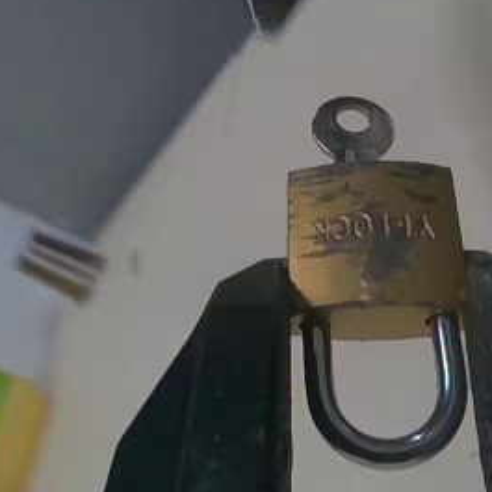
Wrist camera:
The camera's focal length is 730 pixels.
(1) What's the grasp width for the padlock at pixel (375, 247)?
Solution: about 2.2 cm
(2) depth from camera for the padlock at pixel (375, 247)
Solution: about 9.4 cm
